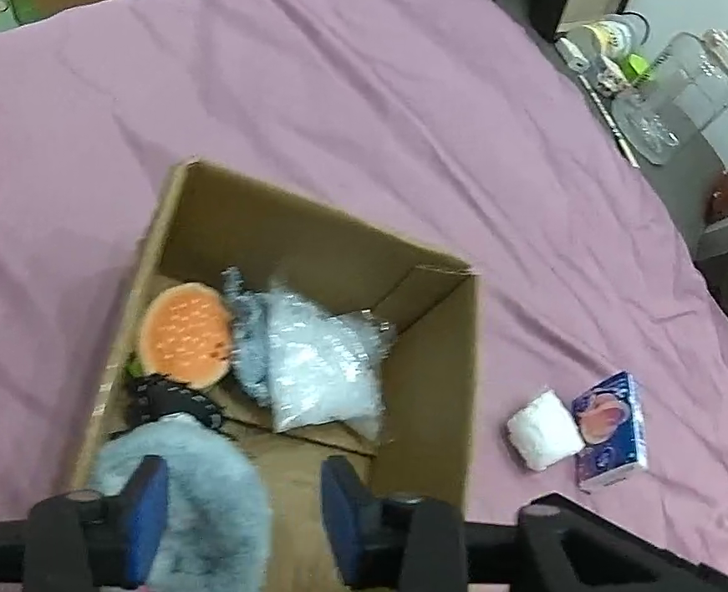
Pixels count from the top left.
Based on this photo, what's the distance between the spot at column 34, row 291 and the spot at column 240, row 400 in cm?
12.2
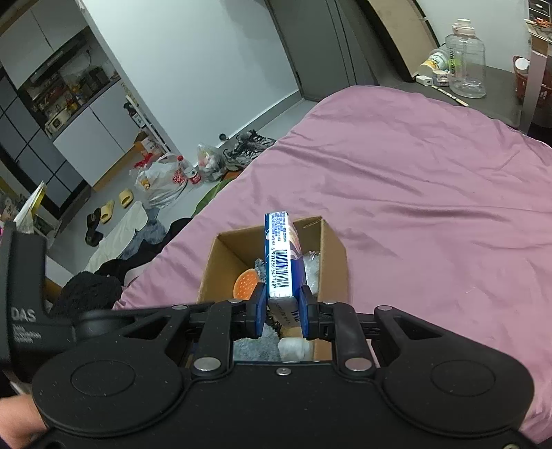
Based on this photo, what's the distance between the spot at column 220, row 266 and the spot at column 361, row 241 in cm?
19.9
